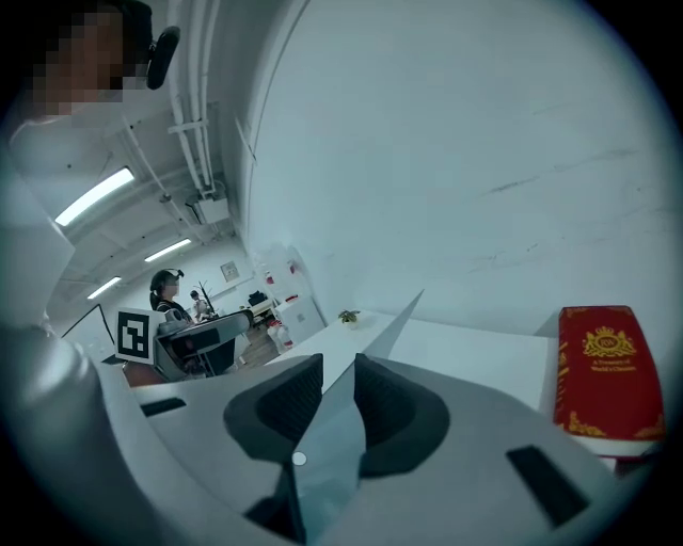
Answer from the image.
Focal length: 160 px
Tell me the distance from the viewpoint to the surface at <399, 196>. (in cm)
About 40.7 cm.
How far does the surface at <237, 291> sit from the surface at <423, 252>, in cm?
About 508.4 cm apart.
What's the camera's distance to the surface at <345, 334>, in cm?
Close to 62.2 cm.
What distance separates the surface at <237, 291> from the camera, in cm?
Around 427.7 cm.
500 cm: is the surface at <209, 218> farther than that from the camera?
nope
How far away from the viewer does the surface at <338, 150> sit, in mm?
Maybe 483 mm.
